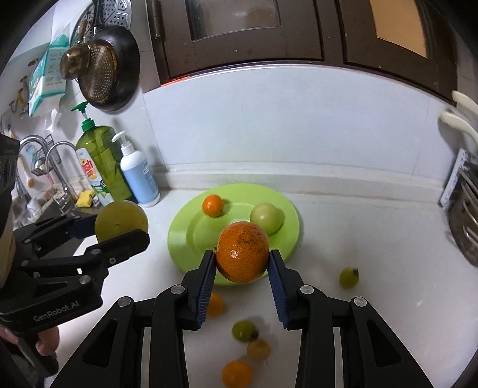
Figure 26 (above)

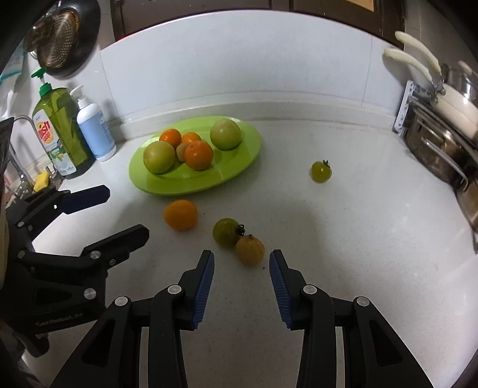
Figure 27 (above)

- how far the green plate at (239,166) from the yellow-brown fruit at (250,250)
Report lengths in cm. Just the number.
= 11.8
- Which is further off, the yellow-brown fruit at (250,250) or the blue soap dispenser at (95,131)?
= blue soap dispenser
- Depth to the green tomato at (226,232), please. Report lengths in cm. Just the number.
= 16.8
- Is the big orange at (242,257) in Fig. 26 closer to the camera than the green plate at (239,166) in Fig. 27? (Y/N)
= Y
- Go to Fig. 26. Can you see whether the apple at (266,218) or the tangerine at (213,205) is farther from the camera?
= tangerine
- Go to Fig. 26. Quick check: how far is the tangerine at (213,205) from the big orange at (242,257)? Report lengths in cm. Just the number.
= 21.8
